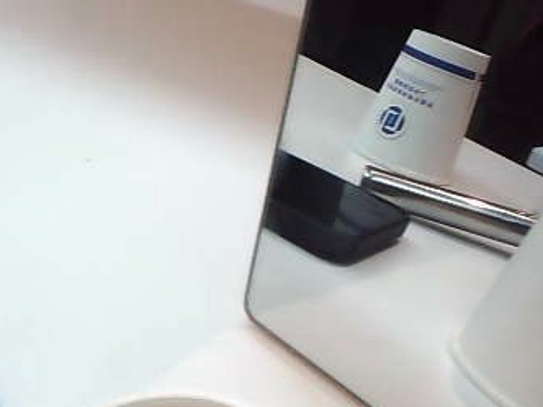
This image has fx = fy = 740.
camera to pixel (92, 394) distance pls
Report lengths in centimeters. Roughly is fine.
Somewhere near 21 centimeters.

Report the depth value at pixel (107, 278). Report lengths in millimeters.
241 millimeters, roughly.

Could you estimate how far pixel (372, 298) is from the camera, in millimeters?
Roughly 204 millimeters from the viewpoint.

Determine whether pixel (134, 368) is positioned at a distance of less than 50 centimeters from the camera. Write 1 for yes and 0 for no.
1

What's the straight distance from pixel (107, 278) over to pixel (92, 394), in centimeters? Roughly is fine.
Approximately 4 centimeters.

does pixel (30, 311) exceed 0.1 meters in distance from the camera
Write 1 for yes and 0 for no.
1

